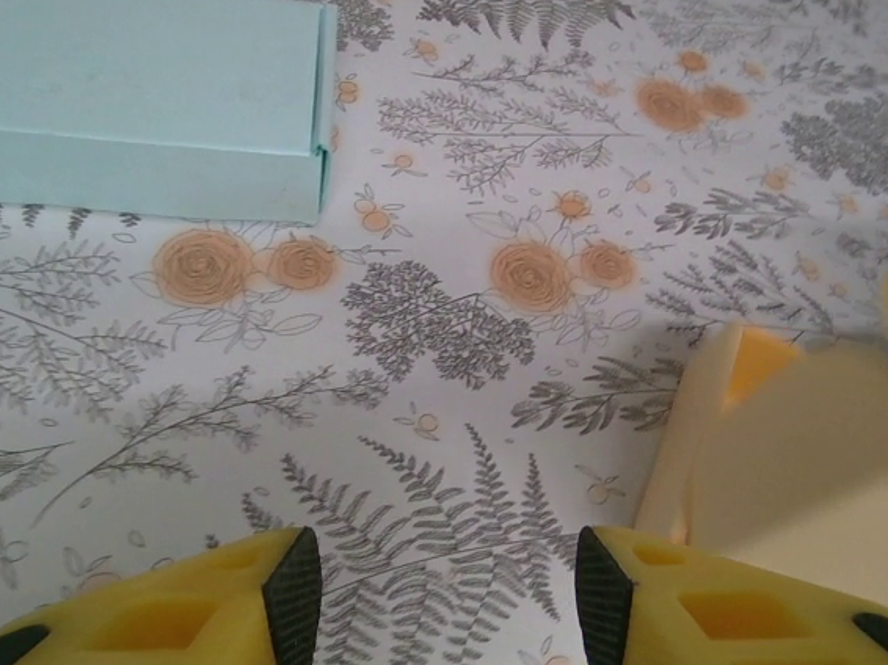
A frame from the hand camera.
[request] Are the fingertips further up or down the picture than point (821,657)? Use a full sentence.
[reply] In the picture, the fingertips appear further up.
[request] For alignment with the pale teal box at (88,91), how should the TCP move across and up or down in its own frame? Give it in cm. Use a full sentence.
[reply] In the gripper frame, pointing the fingers straight at the pale teal box at (88,91) calls for a shift of 14.1 cm left and 5.3 cm up.
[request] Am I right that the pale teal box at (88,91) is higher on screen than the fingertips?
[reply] Yes.
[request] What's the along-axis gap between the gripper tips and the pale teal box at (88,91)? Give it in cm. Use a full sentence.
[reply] Moving straight along its axis, the tool tip reaches the level of the pale teal box at (88,91) after 18.9 cm.
